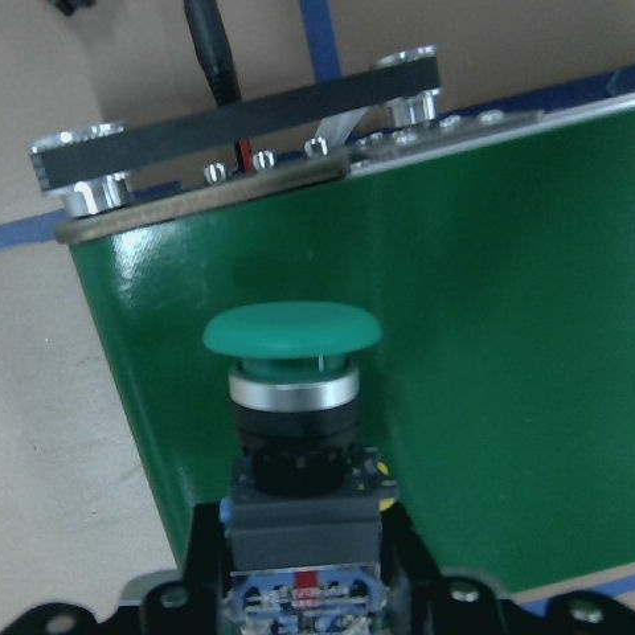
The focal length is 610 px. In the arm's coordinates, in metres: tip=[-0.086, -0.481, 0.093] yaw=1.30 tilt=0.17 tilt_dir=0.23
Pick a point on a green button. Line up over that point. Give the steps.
Green button: at (274, 330)
Going straight down, the gripper lands at: (297, 539)
Offset right in the picture ≈ -0.008 m
Offset up in the picture ≈ 0.064 m
Picture right, in the arm's axes = (cos(yaw), sin(yaw)) = (cos(1.30), sin(1.30)) = (0.267, 0.964)
Picture up, in the arm's axes = (-sin(yaw), cos(yaw)) = (-0.964, 0.267)
Move = offset right × picture right + offset up × picture up = -0.008 × (0.267, 0.964) + 0.064 × (-0.964, 0.267) = (-0.064, 0.009) m
Goal = tip + move = (-0.086, -0.481) + (-0.064, 0.009) = (-0.150, -0.472) m
Length of the move = √((-0.064)² + 0.009²) = 0.065 m
Already lined up (within 0.02 m)? 0.065 ≥ 0.02, so no
